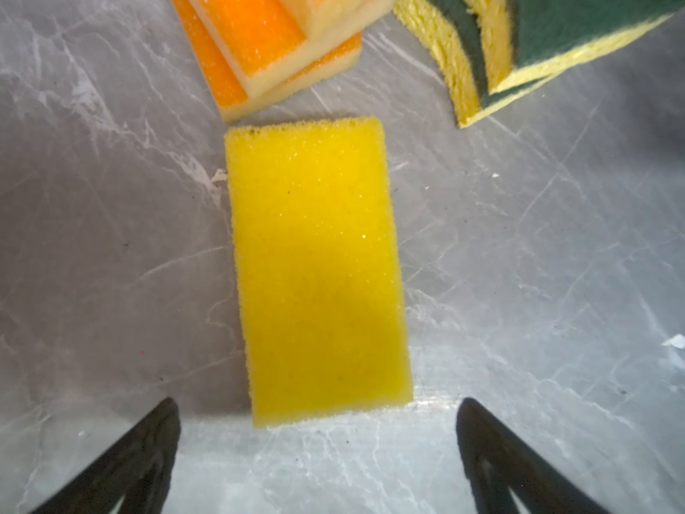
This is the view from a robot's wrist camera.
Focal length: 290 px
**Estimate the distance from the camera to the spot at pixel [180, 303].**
around 130 mm

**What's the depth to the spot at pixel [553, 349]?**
around 157 mm

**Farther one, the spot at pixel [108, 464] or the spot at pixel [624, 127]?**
the spot at pixel [624, 127]

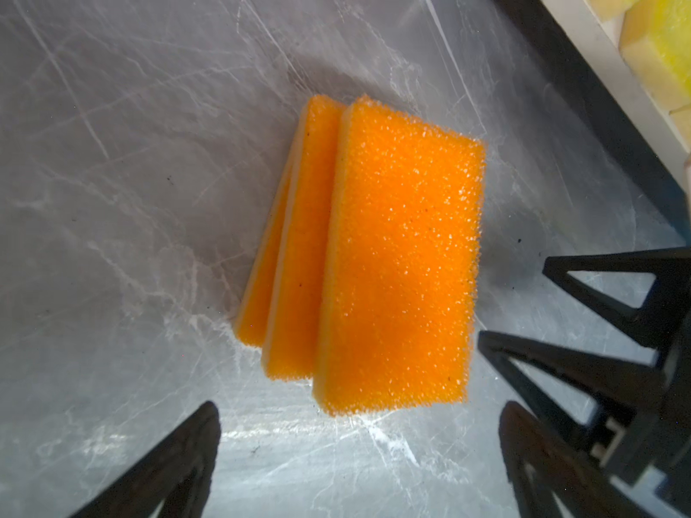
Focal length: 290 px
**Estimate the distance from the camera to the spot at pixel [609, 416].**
around 115 mm

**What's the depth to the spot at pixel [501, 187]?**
around 228 mm

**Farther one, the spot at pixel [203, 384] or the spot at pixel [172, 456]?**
the spot at pixel [203, 384]

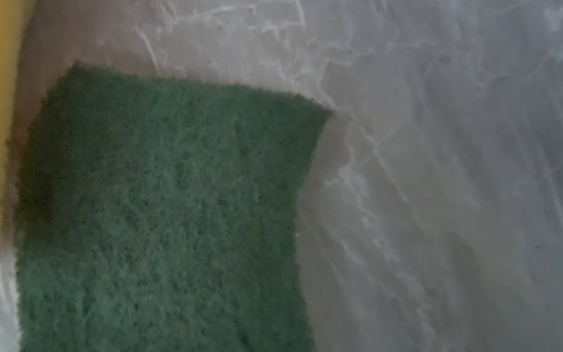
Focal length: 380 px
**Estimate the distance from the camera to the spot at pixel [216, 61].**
around 123 mm

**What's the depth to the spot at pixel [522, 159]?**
around 140 mm

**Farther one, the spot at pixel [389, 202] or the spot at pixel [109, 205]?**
the spot at pixel [389, 202]

